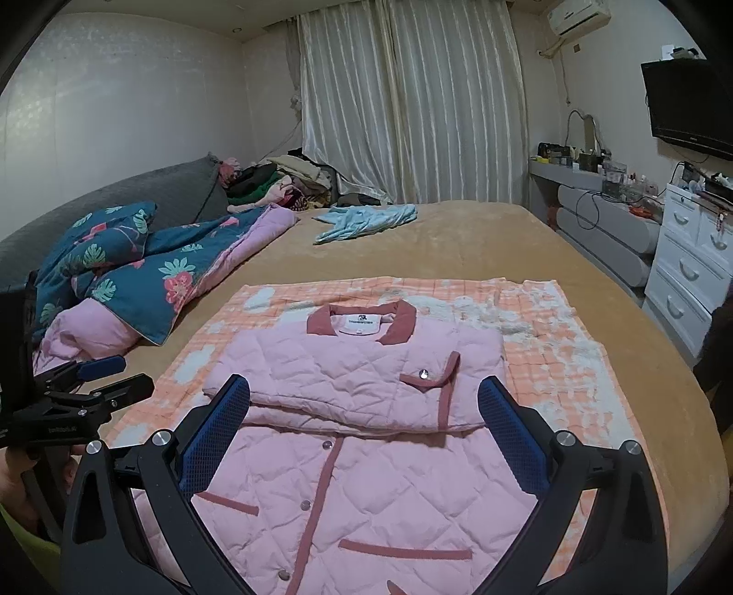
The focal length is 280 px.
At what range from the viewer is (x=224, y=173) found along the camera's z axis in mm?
1911

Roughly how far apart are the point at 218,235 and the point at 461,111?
2375mm

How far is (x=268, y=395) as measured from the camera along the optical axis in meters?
0.38

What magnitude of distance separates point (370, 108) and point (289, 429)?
274.5cm

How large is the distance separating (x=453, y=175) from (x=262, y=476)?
2.78 m

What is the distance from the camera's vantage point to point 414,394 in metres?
0.38

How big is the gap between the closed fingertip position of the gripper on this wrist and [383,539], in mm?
240

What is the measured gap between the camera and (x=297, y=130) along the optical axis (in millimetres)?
2511

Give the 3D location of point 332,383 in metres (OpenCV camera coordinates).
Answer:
(-0.047, 0.123, 0.404)

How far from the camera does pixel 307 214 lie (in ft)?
5.76

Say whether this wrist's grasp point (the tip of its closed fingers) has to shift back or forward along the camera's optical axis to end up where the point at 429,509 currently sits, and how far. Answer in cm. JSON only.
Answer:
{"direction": "forward", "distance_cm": 11.9}

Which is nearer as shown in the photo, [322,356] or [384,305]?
[322,356]

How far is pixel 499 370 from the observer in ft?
1.28

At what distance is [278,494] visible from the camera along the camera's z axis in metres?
0.28

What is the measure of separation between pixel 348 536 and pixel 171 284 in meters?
0.86

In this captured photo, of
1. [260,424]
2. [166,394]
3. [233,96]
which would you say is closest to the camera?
[260,424]

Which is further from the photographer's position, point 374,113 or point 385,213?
point 374,113

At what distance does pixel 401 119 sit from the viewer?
224.4cm

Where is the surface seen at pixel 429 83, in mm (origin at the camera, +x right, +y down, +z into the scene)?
(607, -2036, 2006)

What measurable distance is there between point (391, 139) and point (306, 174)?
0.90 metres

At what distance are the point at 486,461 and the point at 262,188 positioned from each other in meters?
2.19

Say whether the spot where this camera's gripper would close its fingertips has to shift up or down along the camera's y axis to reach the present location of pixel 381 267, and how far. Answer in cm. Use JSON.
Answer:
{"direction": "up", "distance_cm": 14.4}

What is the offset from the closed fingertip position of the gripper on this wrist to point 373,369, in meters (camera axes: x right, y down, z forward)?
(0.012, 0.067, 0.288)

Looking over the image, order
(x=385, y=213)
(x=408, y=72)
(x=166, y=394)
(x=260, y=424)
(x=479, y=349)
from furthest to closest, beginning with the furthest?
(x=408, y=72) > (x=385, y=213) > (x=166, y=394) > (x=479, y=349) > (x=260, y=424)

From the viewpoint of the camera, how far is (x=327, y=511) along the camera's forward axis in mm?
258

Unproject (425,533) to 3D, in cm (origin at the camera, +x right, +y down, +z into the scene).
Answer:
(6.6, 25.2, 22.1)

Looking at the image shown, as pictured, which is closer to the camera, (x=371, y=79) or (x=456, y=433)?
(x=456, y=433)
